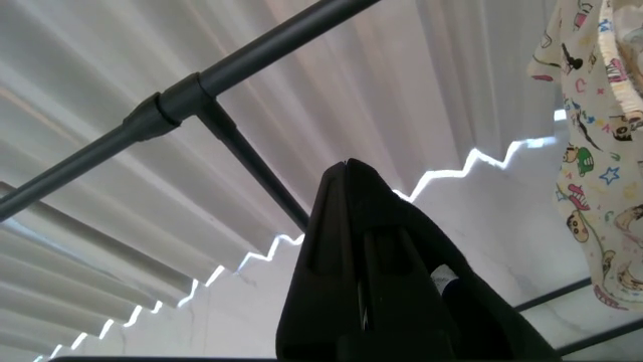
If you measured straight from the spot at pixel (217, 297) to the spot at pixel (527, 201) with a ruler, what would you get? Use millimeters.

1395 mm

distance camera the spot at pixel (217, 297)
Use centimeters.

155.1 cm

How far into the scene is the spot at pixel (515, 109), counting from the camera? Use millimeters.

1210 mm

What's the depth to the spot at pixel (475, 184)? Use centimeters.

133.3 cm

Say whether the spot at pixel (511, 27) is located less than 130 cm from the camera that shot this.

yes

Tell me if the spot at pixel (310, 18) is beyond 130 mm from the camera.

yes

